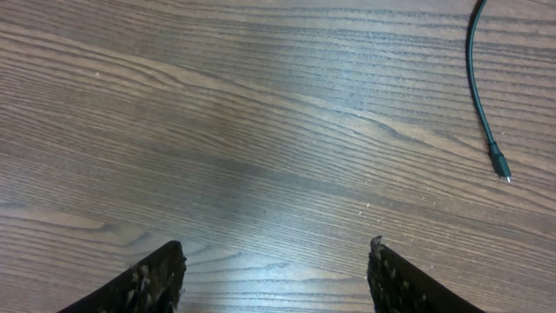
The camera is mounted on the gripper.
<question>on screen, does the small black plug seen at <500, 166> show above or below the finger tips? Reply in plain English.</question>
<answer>The small black plug seen at <500, 166> appears above the finger tips in the photo.</answer>
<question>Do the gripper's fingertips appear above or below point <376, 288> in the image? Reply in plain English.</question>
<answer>The gripper's fingertips appear above point <376, 288> in the image.</answer>
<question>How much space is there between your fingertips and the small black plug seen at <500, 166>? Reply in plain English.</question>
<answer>The distance from the fingertips to the small black plug seen at <500, 166> is 10.6 in.</answer>
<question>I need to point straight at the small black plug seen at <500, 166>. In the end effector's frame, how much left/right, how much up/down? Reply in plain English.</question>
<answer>To center the small black plug seen at <500, 166> on the tool axis, the gripper moves 8.2 in to the right and 2.0 in down.</answer>
